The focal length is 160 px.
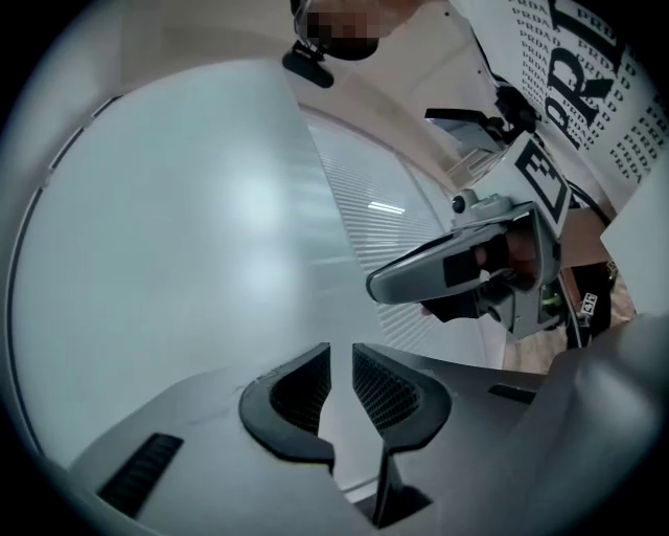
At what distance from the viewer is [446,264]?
0.080 meters

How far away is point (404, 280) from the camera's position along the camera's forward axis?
0.099 metres

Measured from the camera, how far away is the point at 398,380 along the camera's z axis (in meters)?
0.057
